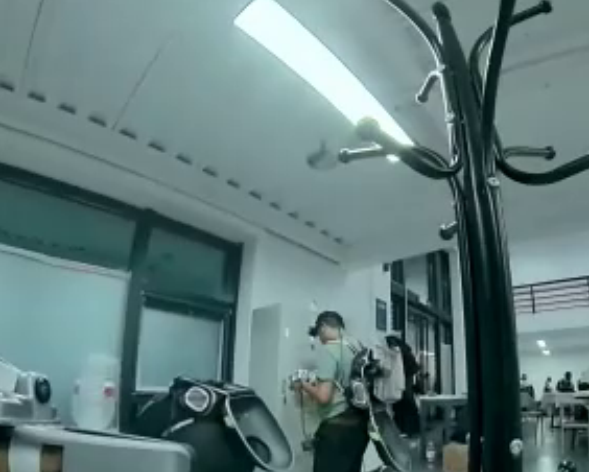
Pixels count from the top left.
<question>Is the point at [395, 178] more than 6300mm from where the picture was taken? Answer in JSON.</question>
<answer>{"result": false}</answer>
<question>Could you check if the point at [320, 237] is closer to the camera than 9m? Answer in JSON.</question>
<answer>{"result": true}</answer>
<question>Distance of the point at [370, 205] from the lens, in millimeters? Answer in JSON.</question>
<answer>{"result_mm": 3055}</answer>
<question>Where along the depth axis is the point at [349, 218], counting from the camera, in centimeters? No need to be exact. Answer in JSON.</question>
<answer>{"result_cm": 332}</answer>
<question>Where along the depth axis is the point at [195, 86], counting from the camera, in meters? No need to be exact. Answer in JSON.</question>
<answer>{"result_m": 2.06}</answer>
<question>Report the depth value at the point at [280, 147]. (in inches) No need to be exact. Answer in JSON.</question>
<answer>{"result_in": 99}</answer>
